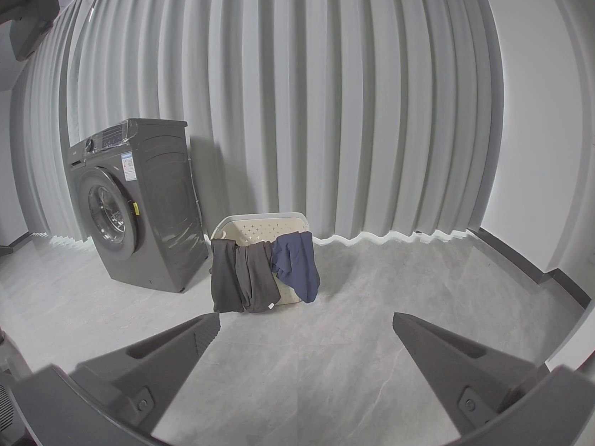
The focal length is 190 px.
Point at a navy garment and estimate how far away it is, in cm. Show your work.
Location: (293, 264)
Edges: (273, 272), (315, 265)
Size in pixels = √((315 − 273)² + (272 − 265)²) = 43 px
Actual size ≈ 15.2 cm
Depth = focal length × actual size / size in pixels = 190 × 15.2 / 43 = 67.2 cm
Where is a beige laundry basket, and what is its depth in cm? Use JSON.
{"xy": [243, 228], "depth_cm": 87.3}
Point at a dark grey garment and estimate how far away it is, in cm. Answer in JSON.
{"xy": [260, 293], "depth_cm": 65.1}
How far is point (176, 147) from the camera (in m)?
0.780
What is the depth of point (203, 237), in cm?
108.6
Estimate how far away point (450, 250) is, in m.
1.133
